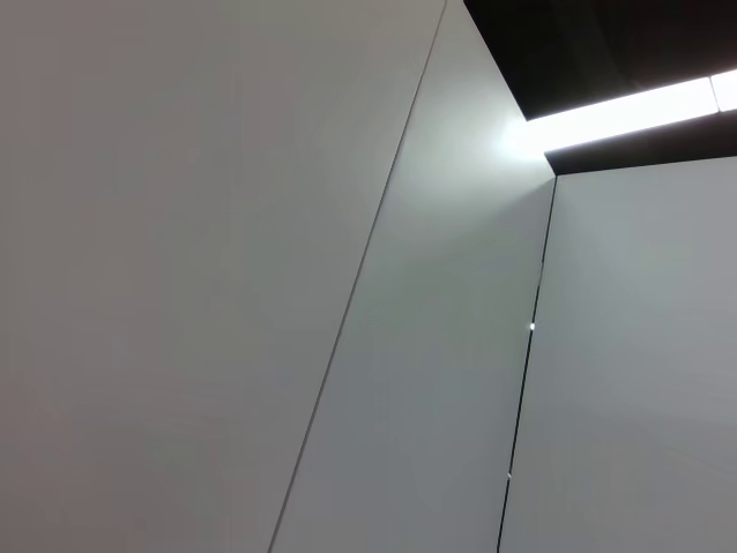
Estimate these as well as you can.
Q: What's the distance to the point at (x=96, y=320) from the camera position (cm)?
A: 44.7 cm
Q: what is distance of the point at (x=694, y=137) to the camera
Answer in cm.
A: 264.3 cm
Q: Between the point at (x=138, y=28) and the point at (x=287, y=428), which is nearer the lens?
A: the point at (x=138, y=28)
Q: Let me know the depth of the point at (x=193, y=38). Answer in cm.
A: 53.1 cm
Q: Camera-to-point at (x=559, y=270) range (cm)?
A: 109.0 cm
